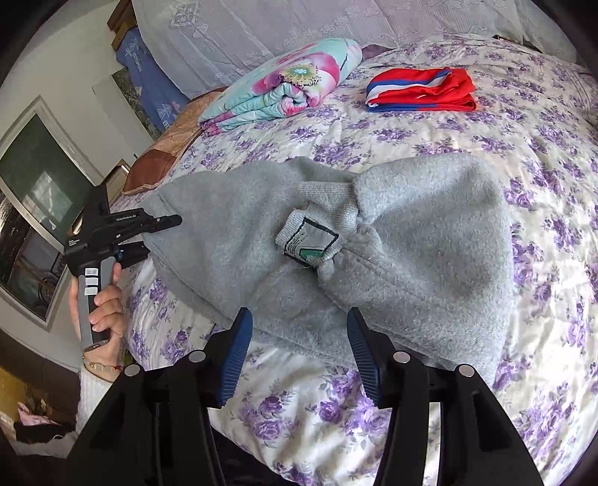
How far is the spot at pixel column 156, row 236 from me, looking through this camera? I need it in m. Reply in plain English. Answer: The spot at pixel column 156, row 236 has a depth from the camera of 0.282m.
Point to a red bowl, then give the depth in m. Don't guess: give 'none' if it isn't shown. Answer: none
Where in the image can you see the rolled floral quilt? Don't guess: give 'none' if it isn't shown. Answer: column 284, row 86
